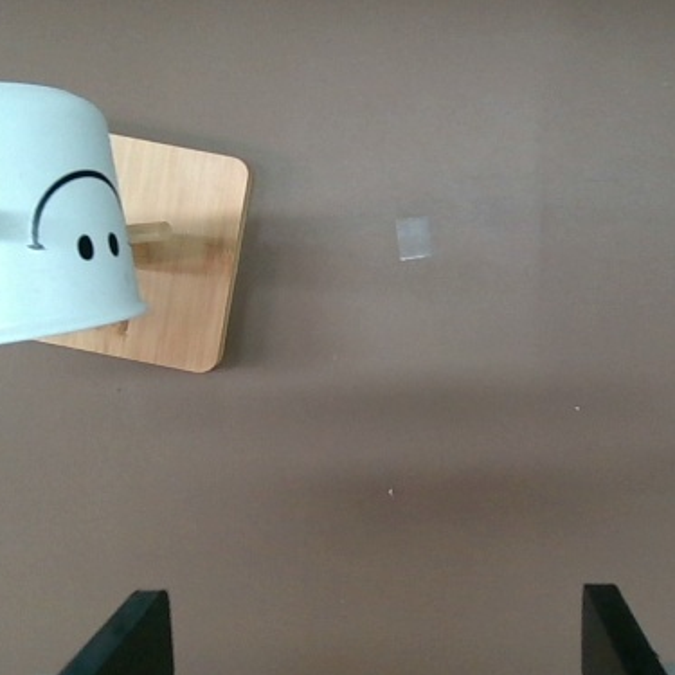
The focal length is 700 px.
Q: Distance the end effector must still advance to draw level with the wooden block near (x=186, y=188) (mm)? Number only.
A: 359
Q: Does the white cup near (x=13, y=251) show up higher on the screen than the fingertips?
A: yes
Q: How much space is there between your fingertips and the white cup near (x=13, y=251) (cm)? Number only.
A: 18.0
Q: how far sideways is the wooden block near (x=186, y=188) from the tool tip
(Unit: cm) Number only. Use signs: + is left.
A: 16.6
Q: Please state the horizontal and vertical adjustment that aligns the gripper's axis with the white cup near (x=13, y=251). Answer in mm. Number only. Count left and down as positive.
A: [133, -86]
